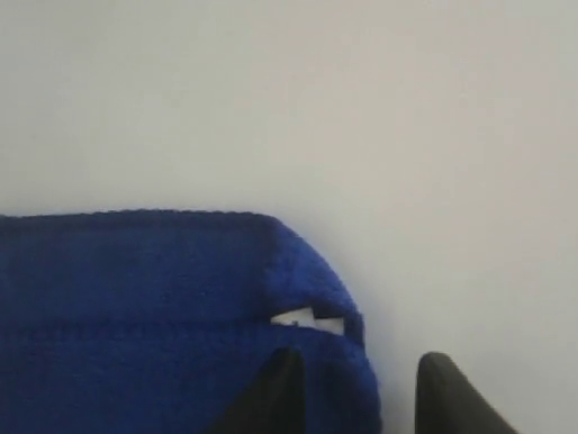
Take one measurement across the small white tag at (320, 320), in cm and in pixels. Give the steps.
Physical size ≈ 1.6 cm
Opposite edges: (280, 313), (343, 325)
Size in pixels = √((343 − 280)² + (325 − 313)²) = 64 px
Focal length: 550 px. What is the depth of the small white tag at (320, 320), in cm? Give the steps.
Depth = focal length × physical size / size in pixels = 550 × 1.6 / 64 = 13.8 cm
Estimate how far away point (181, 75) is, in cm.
16.8
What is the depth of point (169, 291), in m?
0.150
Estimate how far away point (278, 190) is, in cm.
15.5
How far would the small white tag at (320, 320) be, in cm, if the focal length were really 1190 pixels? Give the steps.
Depth = focal length × physical size / size in pixels = 1190 × 1.6 / 64 = 29.8 cm
